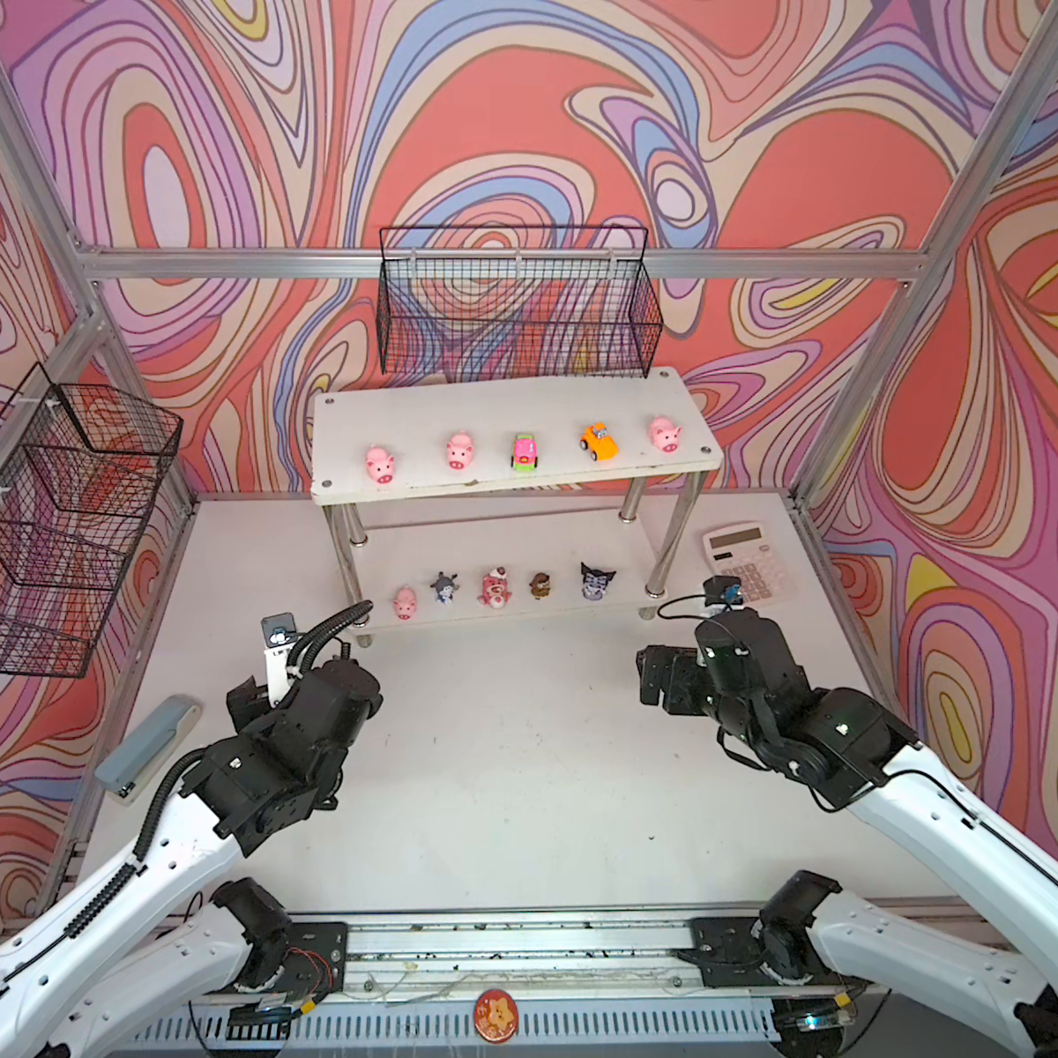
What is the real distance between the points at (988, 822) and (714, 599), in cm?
27.7
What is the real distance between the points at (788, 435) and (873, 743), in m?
0.821
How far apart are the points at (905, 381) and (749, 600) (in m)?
0.408
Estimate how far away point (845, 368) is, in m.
1.071
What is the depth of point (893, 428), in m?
1.033
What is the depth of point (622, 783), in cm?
88.9
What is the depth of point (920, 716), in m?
0.967
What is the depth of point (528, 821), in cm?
86.5
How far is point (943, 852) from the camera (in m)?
0.457
